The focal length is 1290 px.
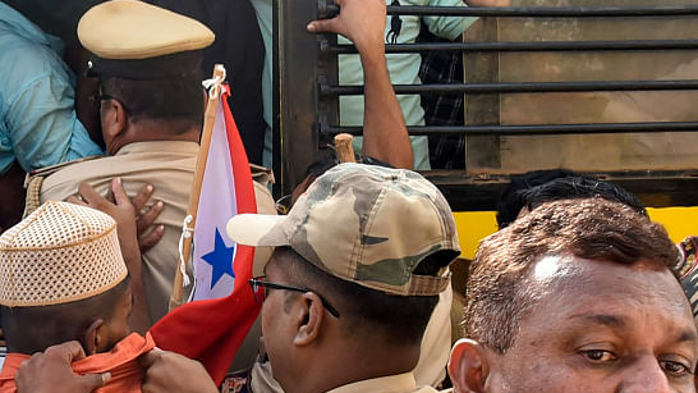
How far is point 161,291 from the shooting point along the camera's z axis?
363 centimetres

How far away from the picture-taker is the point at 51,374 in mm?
2361

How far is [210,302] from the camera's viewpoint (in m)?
2.96

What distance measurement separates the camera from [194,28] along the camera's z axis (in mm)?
3847

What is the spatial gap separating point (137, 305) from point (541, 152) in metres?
1.45

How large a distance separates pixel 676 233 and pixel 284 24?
1.38 meters

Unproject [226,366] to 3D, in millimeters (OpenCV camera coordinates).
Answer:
(-285, 397, 2990)

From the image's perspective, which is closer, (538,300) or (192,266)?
(538,300)

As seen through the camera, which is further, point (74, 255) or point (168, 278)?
point (168, 278)

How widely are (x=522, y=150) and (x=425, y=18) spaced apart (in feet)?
1.91

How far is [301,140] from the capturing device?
4.00 meters

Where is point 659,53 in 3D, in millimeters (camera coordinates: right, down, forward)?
(999, -462, 4289)

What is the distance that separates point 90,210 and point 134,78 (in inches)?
49.9

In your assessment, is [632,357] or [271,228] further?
[271,228]

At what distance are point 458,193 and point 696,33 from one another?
3.17 feet

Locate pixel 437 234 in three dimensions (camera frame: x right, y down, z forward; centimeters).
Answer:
(15, 7, 225)

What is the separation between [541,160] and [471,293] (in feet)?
7.96

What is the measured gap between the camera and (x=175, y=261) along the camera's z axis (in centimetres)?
364

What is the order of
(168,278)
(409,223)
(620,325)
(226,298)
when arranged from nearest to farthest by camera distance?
(620,325), (409,223), (226,298), (168,278)

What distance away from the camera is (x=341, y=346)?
223 centimetres

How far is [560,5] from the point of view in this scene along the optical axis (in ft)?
13.9

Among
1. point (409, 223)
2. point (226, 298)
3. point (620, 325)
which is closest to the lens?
point (620, 325)

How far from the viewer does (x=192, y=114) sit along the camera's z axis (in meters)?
3.86
